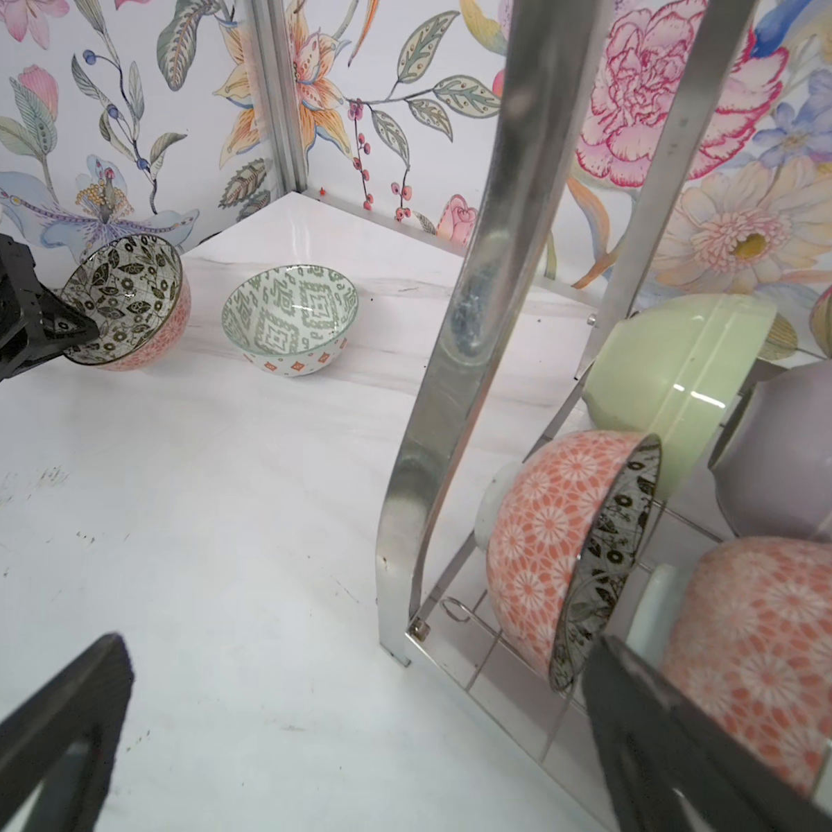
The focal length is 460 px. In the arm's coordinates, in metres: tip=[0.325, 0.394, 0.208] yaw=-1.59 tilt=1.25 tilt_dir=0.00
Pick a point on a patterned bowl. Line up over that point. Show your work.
Patterned bowl: pixel (288, 313)
Going straight down, the gripper lands at: (376, 792)
Error right in the picture ≈ -0.069 m
Error up in the picture ≈ 0.343 m
Picture right, in the arm's axes = (cos(yaw), sin(yaw)) = (cos(-1.59), sin(-1.59)) = (-0.019, -1.000)
Picture up, in the arm's axes = (-sin(yaw), cos(yaw)) = (1.000, -0.019)
Move = error right × picture right + error up × picture up = -0.069 × (-0.019, -1.000) + 0.343 × (1.000, -0.019) = (0.344, 0.062) m
Target = tip + move = (0.325, 0.394) + (0.344, 0.062) = (0.669, 0.456) m
Distance to move = √(0.344² + 0.062²) = 0.350 m
Lined up before the move (within 0.02 m)? 0.350 ≥ 0.02, so no
